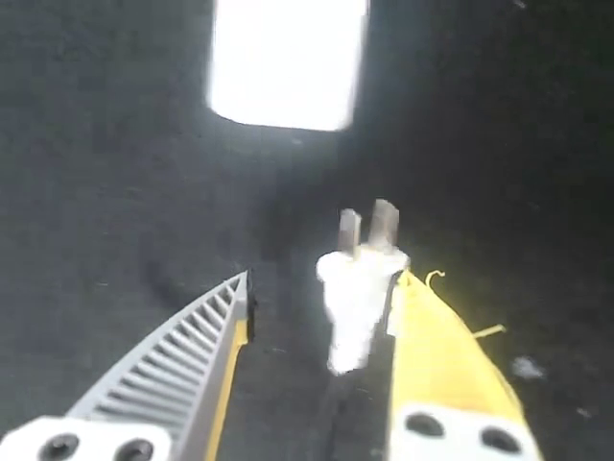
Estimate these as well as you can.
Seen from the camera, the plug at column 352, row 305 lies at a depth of 0.125 m.
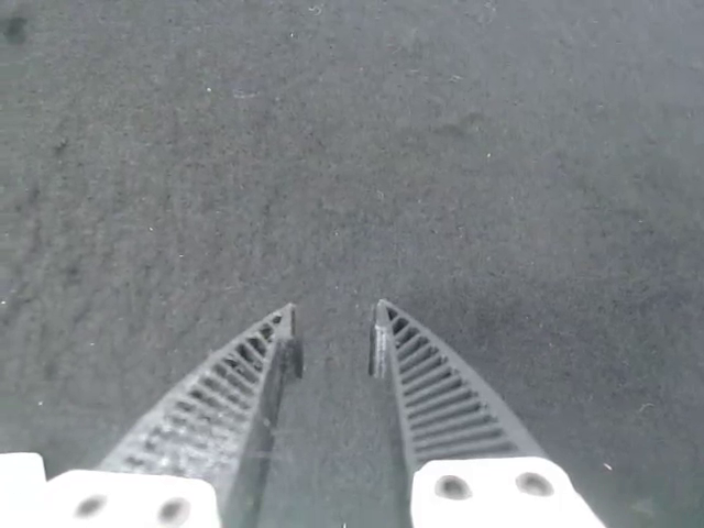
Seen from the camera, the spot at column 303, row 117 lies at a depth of 0.213 m.
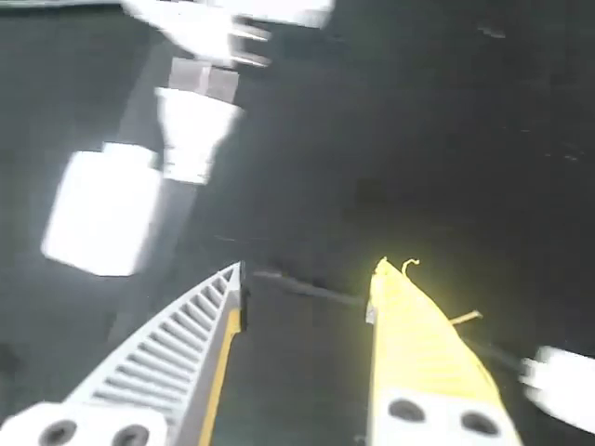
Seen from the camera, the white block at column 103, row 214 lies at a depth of 0.177 m.
